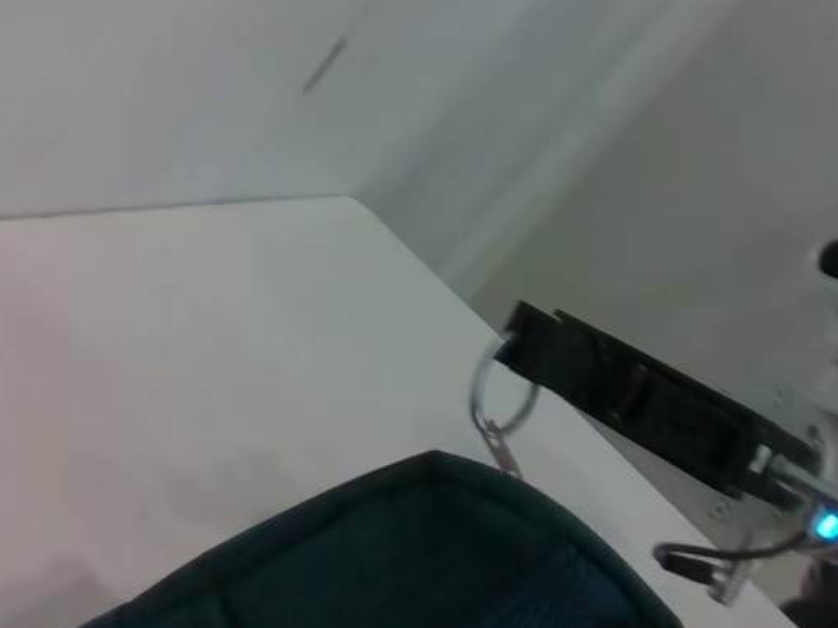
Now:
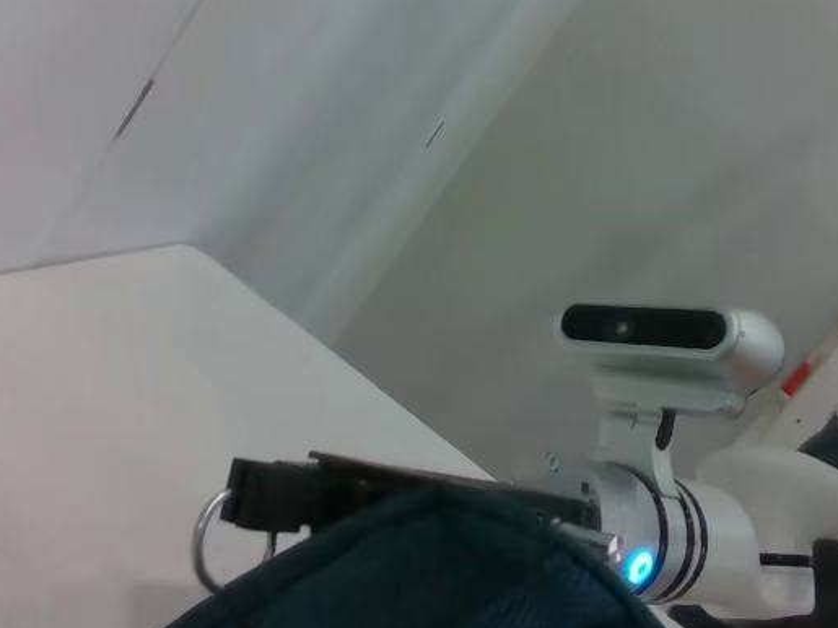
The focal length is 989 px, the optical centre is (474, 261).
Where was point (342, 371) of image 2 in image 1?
[482, 336]
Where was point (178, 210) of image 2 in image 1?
[346, 164]
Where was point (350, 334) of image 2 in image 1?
[479, 302]
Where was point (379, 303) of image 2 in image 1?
[510, 275]
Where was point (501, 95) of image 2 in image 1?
[656, 78]
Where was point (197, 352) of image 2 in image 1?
[353, 301]
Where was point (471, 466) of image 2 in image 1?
[598, 443]
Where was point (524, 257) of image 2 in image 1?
[660, 244]
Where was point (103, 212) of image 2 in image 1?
[282, 159]
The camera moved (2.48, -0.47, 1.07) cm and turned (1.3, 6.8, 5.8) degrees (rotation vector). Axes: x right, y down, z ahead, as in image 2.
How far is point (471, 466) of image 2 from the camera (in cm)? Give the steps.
Same point in image 1: (598, 443)
Lens distortion: small
Without the rotation = (598, 443) rotated by (-1.3, -6.8, -5.8) degrees = (499, 457)
Disparity in x = 499 − 471 = 28 px
Pixels from centre = 499 − 474 = 25 px
Depth = (focal length × move right − pixels from centre × move ahead) ÷ disparity = (989 × 2.48 − 25 × 1.07) ÷ 28 = (2452.72 − 26.75) ÷ 28 = 2425.97 ÷ 28 = 86.6 cm
